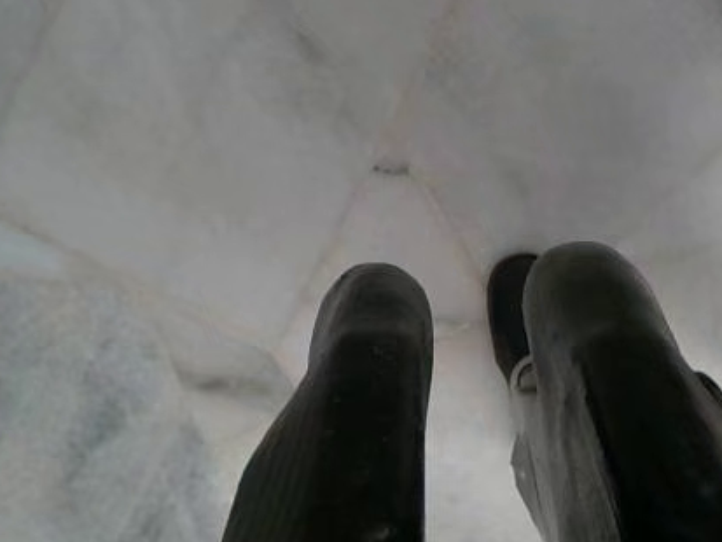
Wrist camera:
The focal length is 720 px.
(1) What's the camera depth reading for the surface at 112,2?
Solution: 0.658 m.
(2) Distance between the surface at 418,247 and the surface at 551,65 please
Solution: 0.199 m.
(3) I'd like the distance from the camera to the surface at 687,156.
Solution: 0.598 m.
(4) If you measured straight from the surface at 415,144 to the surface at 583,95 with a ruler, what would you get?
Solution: 0.154 m.
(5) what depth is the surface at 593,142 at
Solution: 0.608 m.
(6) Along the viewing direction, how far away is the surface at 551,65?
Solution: 0.607 m.
